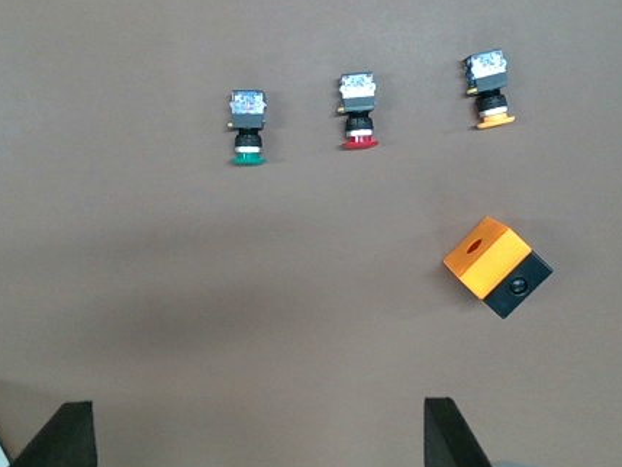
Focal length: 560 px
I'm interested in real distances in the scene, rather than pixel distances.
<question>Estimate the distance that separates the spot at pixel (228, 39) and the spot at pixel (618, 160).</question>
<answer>44.6 cm</answer>
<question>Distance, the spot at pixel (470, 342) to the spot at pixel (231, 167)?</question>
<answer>34.2 cm</answer>
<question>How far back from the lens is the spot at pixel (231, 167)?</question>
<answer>62.2 cm</answer>
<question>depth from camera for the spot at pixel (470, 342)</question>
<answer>66.3 cm</answer>
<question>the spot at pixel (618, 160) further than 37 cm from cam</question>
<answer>yep</answer>
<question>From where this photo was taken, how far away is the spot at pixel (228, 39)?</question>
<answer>59.3 cm</answer>
